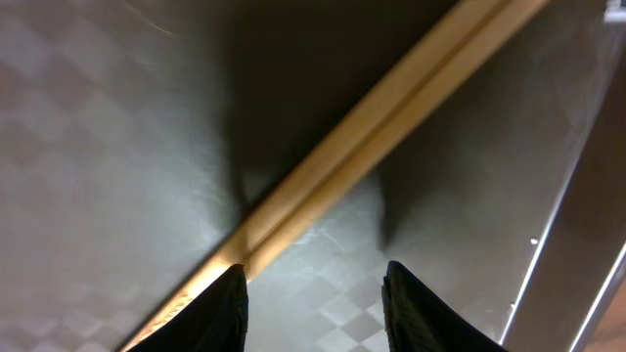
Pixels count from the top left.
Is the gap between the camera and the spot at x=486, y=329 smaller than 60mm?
no
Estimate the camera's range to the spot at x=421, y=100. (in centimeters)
Its depth is about 8.6cm.
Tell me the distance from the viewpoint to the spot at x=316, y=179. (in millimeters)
The camera is 95mm from the spot at x=316, y=179.
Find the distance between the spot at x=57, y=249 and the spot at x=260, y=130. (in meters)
0.083m or so.
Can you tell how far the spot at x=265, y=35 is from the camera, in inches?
Maybe 3.1in.
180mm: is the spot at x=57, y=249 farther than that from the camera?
no
